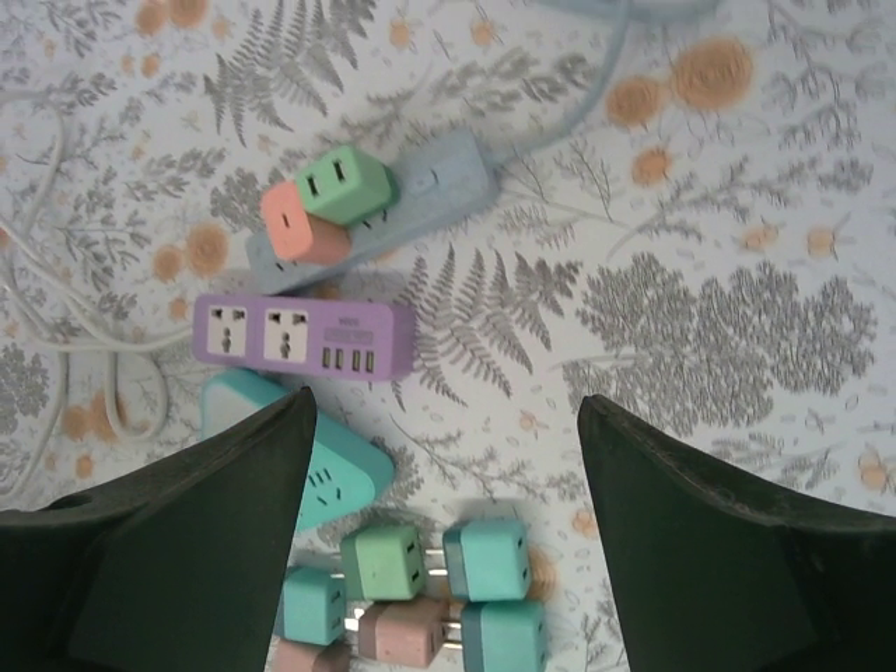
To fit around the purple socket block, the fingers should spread 2.0in.
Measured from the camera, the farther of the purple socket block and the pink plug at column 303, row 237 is the purple socket block.
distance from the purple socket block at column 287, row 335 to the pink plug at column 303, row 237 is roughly 3.3in
